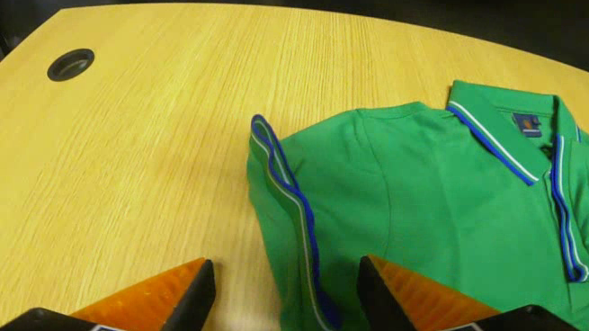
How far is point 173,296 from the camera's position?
10.0cm

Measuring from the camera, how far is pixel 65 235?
14.0cm

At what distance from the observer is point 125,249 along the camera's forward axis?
144mm

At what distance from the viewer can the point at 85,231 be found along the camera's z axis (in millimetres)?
144

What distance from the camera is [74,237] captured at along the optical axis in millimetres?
141

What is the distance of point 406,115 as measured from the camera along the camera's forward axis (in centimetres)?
19.7

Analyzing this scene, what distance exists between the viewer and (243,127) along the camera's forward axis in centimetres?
19.3

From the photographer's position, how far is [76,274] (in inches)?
5.08

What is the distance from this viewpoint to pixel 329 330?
0.405 ft
